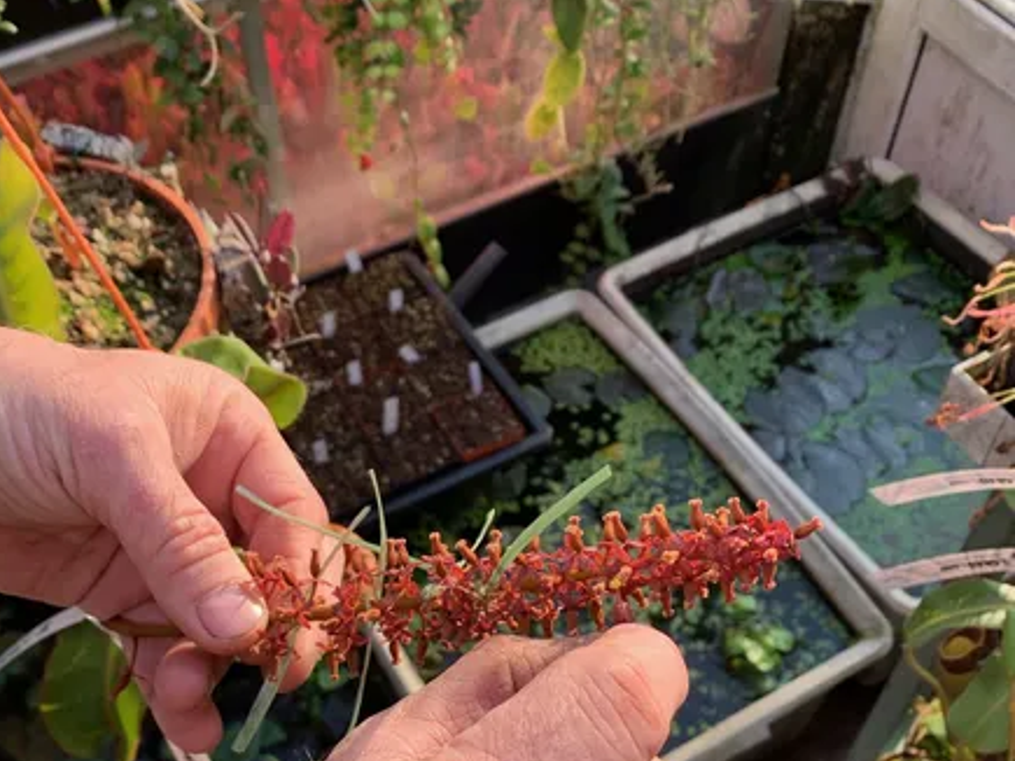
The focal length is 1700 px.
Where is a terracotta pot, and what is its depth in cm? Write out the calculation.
Pixel: (197, 229)
Opposite edges: (106, 159), (220, 320)
Size in pixels = sqrt((220 - 106)**2 + (320 - 159)**2) = 197 px
Real size ~ 13.5 cm
Distance = focal length * real size / size in pixels = 1700 * 13.5 / 197 = 116.5 cm
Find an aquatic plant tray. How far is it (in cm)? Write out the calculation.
Pixel: (740, 482)
Opposite edges: (572, 290), (815, 706)
Size in pixels = sqrt((815 - 572)**2 + (706 - 290)**2) = 482 px
Real size ~ 36.3 cm
Distance = focal length * real size / size in pixels = 1700 * 36.3 / 482 = 128.0 cm
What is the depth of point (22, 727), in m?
1.26
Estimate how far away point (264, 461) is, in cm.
90.6
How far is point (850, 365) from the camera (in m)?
1.43
